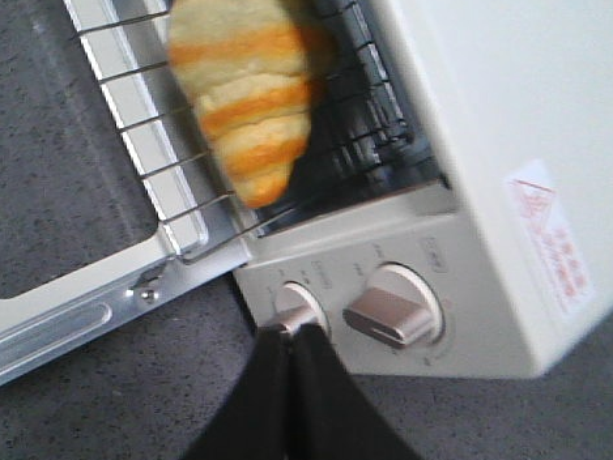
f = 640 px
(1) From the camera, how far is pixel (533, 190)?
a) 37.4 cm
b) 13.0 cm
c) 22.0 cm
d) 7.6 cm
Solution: c
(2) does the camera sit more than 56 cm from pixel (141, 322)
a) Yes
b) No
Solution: b
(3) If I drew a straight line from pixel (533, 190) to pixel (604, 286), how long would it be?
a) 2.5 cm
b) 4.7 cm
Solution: b
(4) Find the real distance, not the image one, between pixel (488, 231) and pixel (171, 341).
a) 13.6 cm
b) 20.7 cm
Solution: b
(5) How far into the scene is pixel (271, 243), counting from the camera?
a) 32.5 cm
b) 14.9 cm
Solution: a
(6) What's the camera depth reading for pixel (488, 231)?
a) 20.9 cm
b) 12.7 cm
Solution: a
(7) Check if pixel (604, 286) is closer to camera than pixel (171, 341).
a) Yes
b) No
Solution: a
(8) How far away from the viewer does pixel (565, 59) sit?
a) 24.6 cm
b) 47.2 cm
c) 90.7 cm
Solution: a
